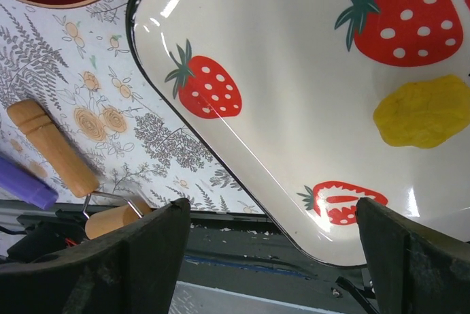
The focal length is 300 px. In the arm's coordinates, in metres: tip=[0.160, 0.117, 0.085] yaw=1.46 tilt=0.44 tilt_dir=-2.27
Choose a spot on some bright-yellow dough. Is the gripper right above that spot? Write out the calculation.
Bright-yellow dough: pixel (427, 112)
Spot straight below the gripper: (314, 130)
Offset right in the image ≈ 0.063 m
Offset up in the image ≈ 0.037 m
Image right, in the arm's axes = (cos(yaw), sin(yaw)) = (cos(1.46), sin(1.46)) = (0.111, 0.994)
Image up, in the arm's axes = (-sin(yaw), cos(yaw)) = (-0.994, 0.111)
Move = offset right × image right + offset up × image up = 0.063 × (0.111, 0.994) + 0.037 × (-0.994, 0.111) = (-0.030, 0.067) m
New position = tip + move = (0.160, 0.117) + (-0.030, 0.067) = (0.130, 0.184) m
Length of the move = √((-0.030)² + 0.067²) = 0.073 m
Lined up (within 0.02 m)? 0.073 ≥ 0.02, so no
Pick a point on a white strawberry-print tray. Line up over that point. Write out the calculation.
White strawberry-print tray: pixel (275, 71)
Spot straight below the gripper: (314, 130)
Offset right in the image ≈ -0.029 m
Offset up in the image ≈ 0.038 m
Image right, in the arm's axes = (cos(yaw), sin(yaw)) = (cos(1.46), sin(1.46)) = (0.111, 0.994)
Image up, in the arm's axes = (-sin(yaw), cos(yaw)) = (-0.994, 0.111)
Move = offset right × image right + offset up × image up = -0.029 × (0.111, 0.994) + 0.038 × (-0.994, 0.111) = (-0.041, -0.025) m
New position = tip + move = (0.160, 0.117) + (-0.041, -0.025) = (0.119, 0.092) m
Length of the move = √((-0.041)² + (-0.025)²) = 0.048 m
Already lined up (within 0.02 m)? 0.048 ≥ 0.02, so no
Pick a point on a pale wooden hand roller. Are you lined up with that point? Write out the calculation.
Pale wooden hand roller: pixel (28, 116)
Spot straight below the gripper: (314, 130)
Offset right in the image ≈ -0.296 m
Offset up in the image ≈ -0.029 m, ignoring height (the point only appears above the landing spot because of the viewpoint)
Image right, in the arm's axes = (cos(yaw), sin(yaw)) = (cos(1.46), sin(1.46)) = (0.111, 0.994)
Image up, in the arm's axes = (-sin(yaw), cos(yaw)) = (-0.994, 0.111)
Move = offset right × image right + offset up × image up = -0.296 × (0.111, 0.994) + (-0.029) × (-0.994, 0.111) = (-0.004, -0.297) m
New position = tip + move = (0.160, 0.117) + (-0.004, -0.297) = (0.156, -0.180) m
Length of the move = √((-0.004)² + (-0.297)²) = 0.297 m
Lined up (within 0.02 m)? 0.297 ≥ 0.02, so no
